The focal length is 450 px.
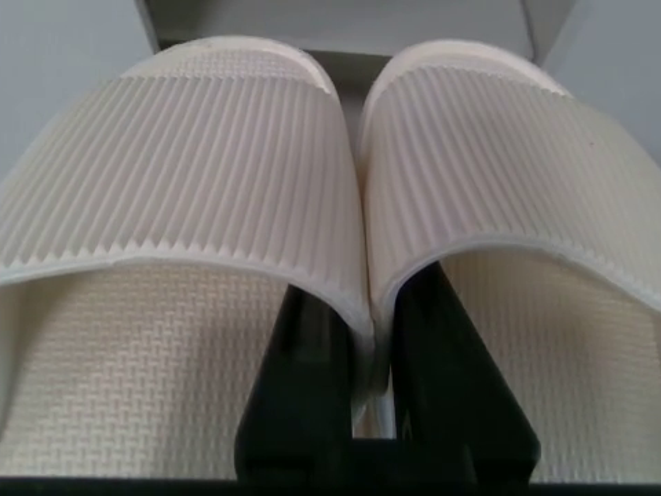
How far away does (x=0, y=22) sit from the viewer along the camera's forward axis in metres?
0.217

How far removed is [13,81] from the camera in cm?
24.4

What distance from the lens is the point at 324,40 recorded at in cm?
39.2

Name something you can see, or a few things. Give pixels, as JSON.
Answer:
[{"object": "white slippers", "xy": [222, 207]}]

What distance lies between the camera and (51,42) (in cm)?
22.8

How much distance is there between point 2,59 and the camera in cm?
23.3

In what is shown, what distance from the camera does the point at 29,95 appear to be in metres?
0.252
